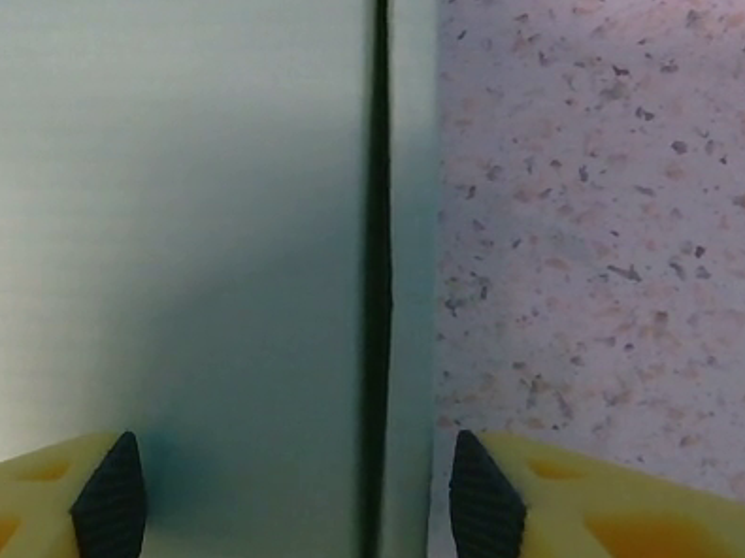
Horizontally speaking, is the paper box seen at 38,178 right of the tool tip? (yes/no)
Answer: No.
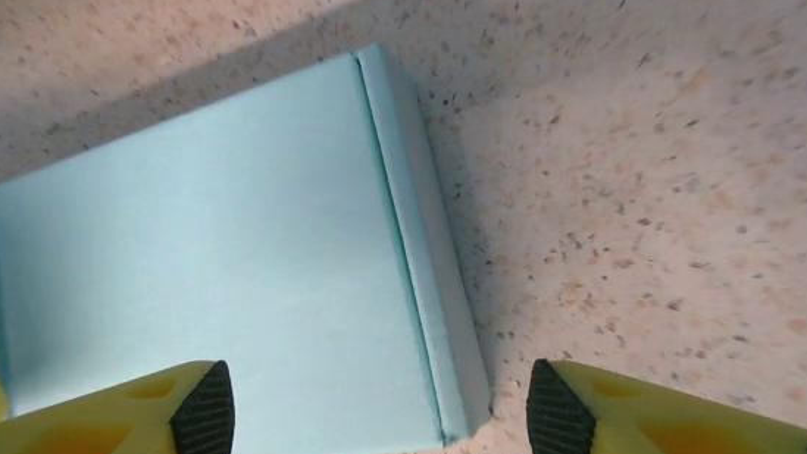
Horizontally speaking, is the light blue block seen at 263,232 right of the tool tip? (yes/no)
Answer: No.
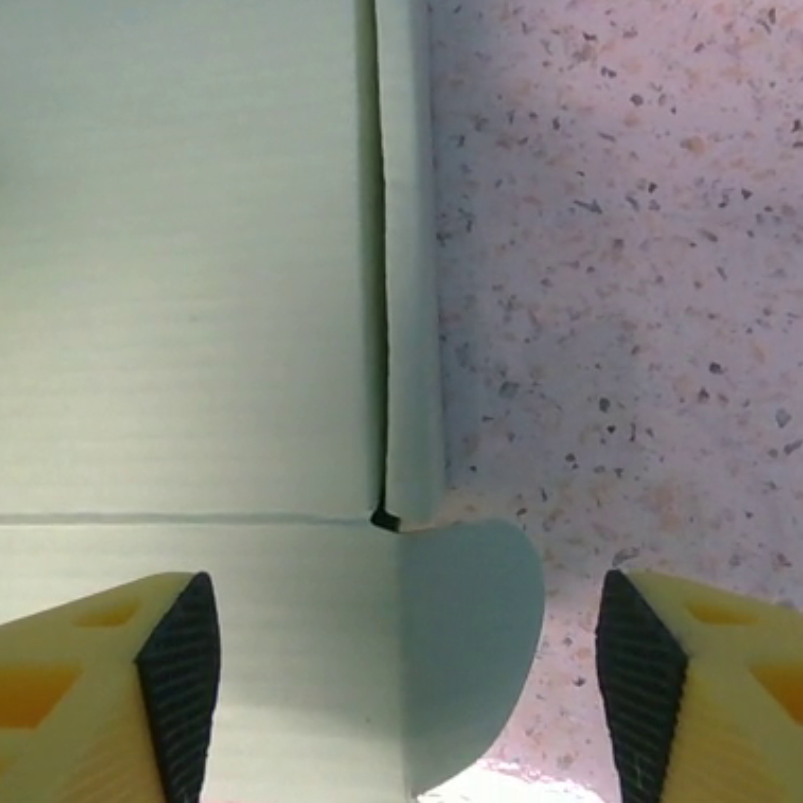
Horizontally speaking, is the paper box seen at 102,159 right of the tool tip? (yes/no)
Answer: No.
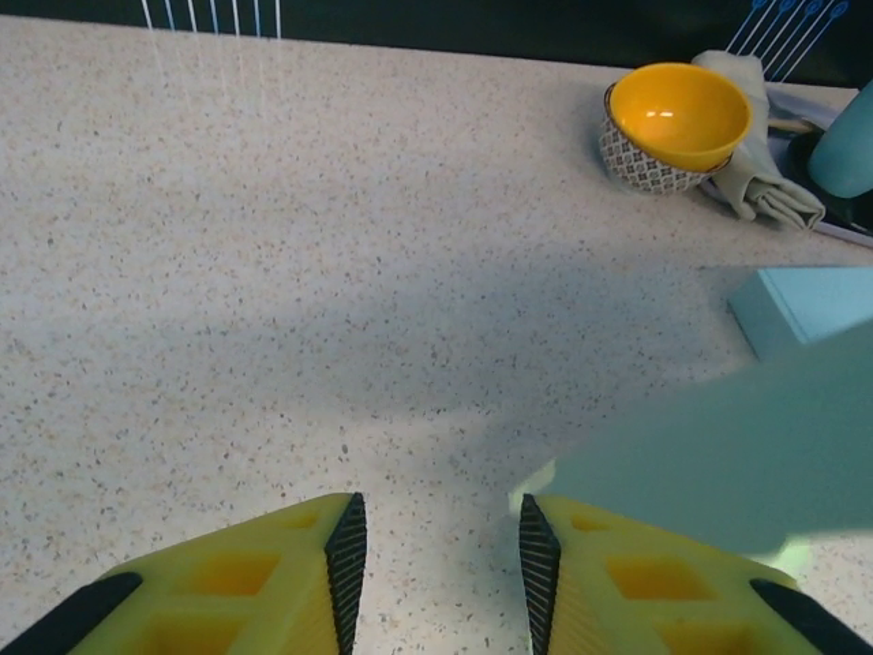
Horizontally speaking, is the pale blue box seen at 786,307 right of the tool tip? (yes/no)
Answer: Yes.
